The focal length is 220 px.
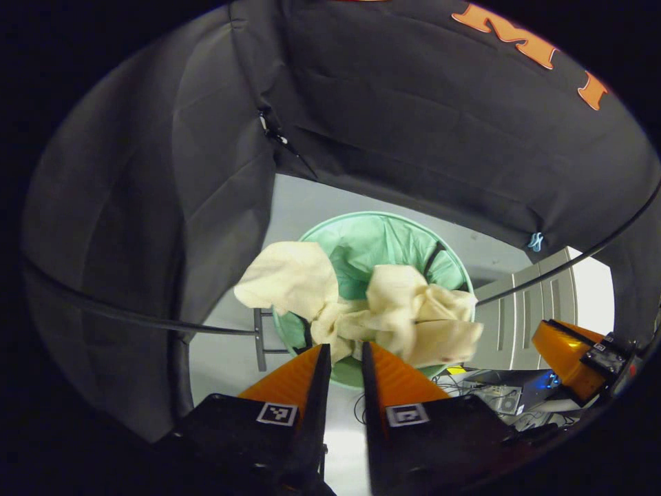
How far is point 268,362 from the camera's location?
0.68 m

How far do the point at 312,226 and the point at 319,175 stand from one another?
0.32 metres

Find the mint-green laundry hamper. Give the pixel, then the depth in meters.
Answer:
(383,221), 0.494 meters

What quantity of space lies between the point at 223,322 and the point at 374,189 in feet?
3.08

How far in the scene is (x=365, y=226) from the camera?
0.50 m

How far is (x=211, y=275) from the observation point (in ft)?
2.44

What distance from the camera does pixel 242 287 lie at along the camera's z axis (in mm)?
341

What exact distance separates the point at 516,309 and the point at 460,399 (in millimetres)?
720

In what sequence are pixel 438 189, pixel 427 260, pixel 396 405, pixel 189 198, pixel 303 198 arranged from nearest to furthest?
pixel 396 405 < pixel 427 260 < pixel 189 198 < pixel 438 189 < pixel 303 198

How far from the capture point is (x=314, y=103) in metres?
0.67

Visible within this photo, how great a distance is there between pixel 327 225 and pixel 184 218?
498mm

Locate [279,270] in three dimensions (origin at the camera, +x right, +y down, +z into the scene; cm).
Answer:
(-8.8, 4.3, 36.9)

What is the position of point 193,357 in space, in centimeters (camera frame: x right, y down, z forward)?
(-55.1, 48.1, 63.8)

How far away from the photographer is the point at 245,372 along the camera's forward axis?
2.113 ft

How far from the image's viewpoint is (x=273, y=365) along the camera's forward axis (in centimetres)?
67.4

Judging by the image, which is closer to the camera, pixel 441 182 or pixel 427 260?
pixel 427 260

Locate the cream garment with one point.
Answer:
[390, 311]

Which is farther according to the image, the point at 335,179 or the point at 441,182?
the point at 335,179

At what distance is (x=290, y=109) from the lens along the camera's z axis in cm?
72.9
